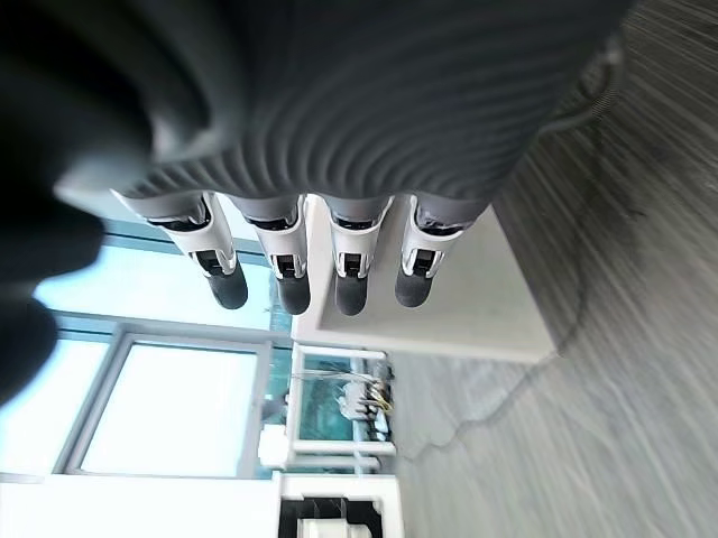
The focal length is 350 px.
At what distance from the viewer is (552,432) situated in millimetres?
735

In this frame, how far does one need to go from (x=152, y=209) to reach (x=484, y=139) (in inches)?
2.88

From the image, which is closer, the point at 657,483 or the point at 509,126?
the point at 509,126

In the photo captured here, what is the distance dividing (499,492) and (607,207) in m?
0.69

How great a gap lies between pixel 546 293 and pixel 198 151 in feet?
2.95

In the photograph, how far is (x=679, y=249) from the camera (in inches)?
21.72

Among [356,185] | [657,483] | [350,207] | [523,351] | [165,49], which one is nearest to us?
[165,49]

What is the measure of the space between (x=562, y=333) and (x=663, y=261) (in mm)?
235

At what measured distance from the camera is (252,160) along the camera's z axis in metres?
0.07

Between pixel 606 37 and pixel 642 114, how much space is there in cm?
83.4

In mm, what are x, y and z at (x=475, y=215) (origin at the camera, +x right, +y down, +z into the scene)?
(32, -17, 84)

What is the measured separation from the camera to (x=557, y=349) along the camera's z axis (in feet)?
2.49

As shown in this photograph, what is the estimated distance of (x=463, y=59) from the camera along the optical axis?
54 millimetres

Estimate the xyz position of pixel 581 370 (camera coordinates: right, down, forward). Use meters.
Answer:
(0.467, 0.161, 0.690)

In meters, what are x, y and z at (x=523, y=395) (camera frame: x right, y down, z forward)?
(0.430, 0.255, 0.840)

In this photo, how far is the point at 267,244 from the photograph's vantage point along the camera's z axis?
13.6cm

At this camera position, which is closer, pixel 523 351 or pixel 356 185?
pixel 356 185

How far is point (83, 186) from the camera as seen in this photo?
64 millimetres

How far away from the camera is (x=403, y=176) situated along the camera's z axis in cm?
7.0

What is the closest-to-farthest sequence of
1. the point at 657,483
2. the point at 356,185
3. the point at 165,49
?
the point at 165,49
the point at 356,185
the point at 657,483

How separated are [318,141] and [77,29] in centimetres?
3.6

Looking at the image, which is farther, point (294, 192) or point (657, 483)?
point (657, 483)

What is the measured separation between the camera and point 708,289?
49.9 centimetres
